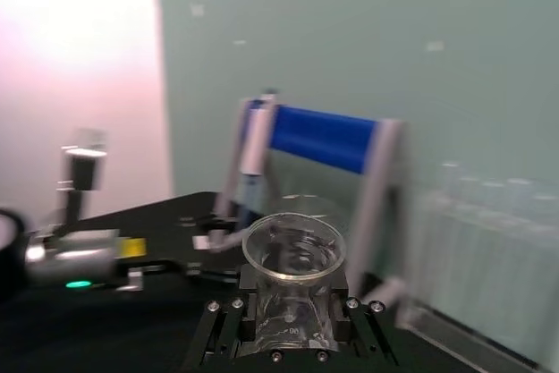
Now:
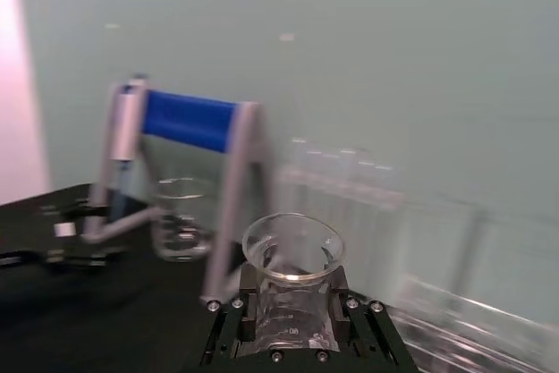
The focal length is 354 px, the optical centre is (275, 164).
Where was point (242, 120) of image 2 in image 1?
[384, 139]
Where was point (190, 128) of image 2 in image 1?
[322, 145]
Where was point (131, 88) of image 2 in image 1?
[261, 103]
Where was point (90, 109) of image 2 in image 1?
[214, 121]
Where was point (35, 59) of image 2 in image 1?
[169, 75]
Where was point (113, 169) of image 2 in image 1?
[238, 182]
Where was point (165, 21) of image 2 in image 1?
[294, 36]
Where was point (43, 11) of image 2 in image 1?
[179, 31]
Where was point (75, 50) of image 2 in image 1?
[205, 66]
